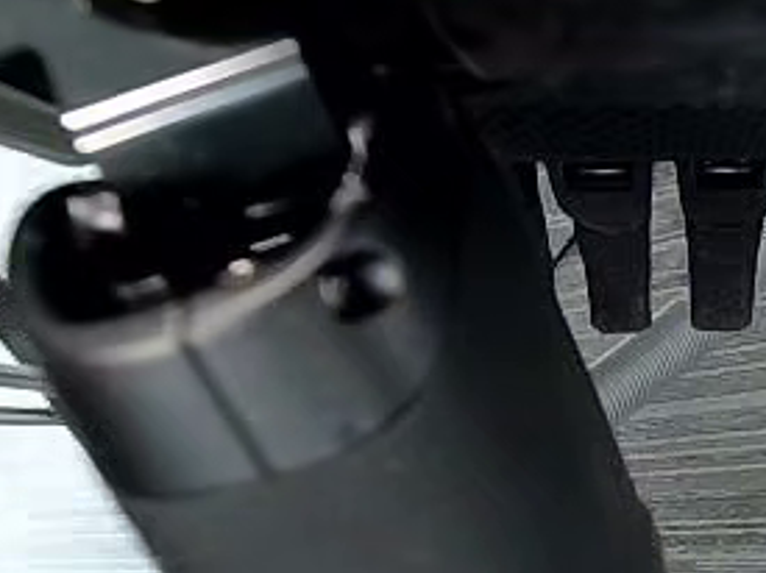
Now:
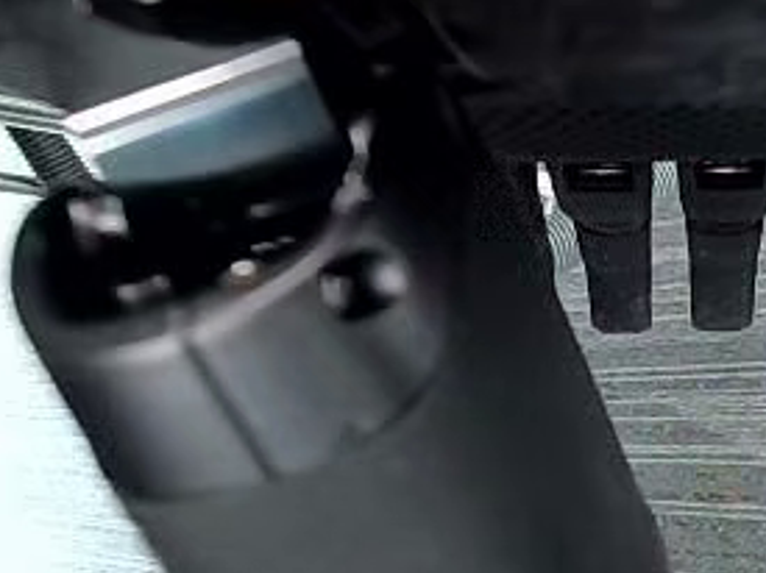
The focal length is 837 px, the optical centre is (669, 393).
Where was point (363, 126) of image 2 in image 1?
on the gripper
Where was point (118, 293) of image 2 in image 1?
on the gripper
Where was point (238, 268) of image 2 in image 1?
on the gripper
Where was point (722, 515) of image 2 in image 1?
out of view
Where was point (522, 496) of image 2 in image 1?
on the gripper
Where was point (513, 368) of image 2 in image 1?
on the gripper
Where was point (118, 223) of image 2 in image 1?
on the gripper
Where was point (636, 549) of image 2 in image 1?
on the gripper
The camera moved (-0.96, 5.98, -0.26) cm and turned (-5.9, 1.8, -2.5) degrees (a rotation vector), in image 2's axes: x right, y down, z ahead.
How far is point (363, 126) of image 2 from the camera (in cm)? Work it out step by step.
Same point in image 1: it moves with the camera, so can't triangulate
Depth by eye: about 4.9 cm
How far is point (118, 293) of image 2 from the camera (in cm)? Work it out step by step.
Same point in image 1: it moves with the camera, so can't triangulate
Depth by eye: about 4.5 cm
